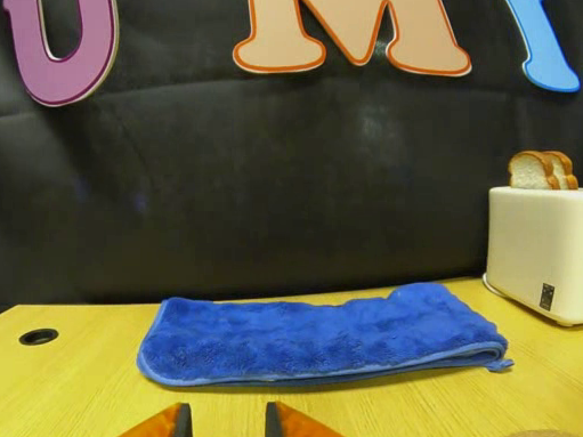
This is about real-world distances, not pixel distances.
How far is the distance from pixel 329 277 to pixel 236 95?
30.4 cm

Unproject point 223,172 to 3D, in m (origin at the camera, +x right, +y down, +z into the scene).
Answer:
(-0.086, -0.067, 0.464)

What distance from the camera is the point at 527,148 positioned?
1.584 feet

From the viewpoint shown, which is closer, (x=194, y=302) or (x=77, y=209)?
(x=194, y=302)

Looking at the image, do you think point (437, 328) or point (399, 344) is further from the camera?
point (437, 328)

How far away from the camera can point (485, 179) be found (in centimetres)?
48.9

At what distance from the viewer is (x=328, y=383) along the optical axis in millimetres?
273

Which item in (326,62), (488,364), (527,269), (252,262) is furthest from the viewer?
(252,262)

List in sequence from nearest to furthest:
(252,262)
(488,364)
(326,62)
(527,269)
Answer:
(488,364), (527,269), (326,62), (252,262)

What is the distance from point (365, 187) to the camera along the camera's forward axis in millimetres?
481

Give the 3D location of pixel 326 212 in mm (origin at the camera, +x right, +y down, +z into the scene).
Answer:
(47, -9, 487)

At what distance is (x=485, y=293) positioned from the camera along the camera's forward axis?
0.468m

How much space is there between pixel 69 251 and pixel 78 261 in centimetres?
2.3

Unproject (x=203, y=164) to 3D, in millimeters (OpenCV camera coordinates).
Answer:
(-110, -79, 459)

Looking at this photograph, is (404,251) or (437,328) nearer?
(437,328)

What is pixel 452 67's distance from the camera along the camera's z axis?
1.485 ft

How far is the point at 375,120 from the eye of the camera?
0.461 metres

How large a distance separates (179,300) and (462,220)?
40.6 cm

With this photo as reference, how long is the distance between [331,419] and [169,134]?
40.5 centimetres

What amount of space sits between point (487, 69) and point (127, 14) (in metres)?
0.521

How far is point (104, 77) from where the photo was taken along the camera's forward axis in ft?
1.237

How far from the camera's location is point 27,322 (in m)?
0.418

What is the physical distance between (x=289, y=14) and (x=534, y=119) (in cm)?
41.0
